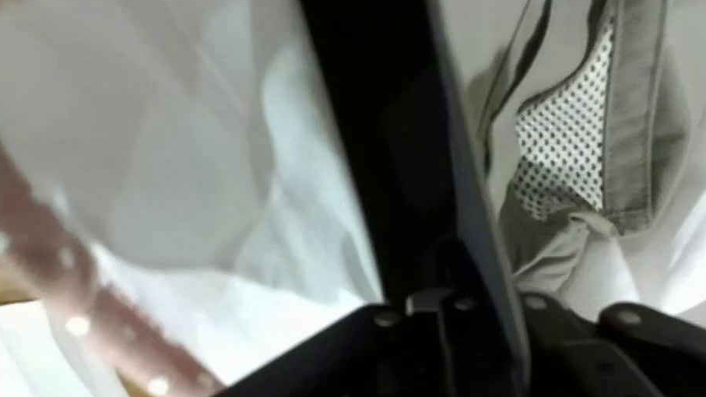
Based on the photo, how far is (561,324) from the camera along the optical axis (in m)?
0.118

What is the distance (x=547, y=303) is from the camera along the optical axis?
127 mm

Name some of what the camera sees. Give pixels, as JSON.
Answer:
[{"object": "hat", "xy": [632, 116]}]

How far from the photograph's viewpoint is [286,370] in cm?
10.2

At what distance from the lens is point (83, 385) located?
773 mm

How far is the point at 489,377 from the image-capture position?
0.093m

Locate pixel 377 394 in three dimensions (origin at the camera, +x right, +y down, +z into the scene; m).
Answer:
(0.005, 0.042, 0.120)

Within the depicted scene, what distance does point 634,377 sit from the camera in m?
0.093

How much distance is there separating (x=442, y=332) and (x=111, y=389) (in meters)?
0.781

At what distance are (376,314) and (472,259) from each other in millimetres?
43

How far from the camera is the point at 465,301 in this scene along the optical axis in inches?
5.03

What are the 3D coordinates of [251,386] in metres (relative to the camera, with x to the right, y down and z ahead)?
(-0.017, 0.033, 0.098)

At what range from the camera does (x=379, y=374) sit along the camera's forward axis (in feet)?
0.381
